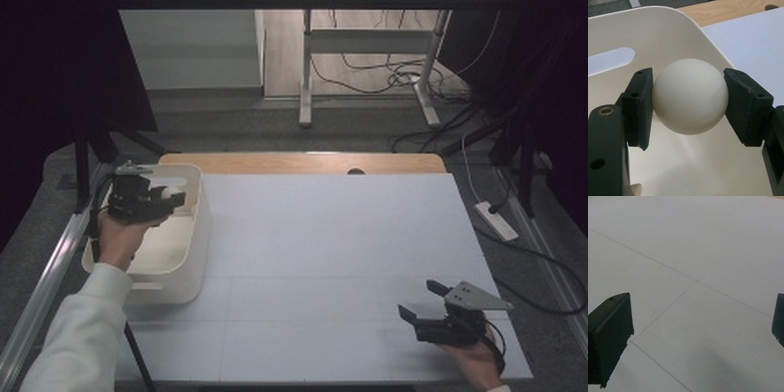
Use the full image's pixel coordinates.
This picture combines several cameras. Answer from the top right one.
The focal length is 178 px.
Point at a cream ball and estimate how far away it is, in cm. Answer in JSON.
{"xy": [690, 96], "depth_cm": 9.7}
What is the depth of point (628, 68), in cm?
19.9
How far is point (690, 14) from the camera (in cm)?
42.5
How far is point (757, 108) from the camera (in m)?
0.081
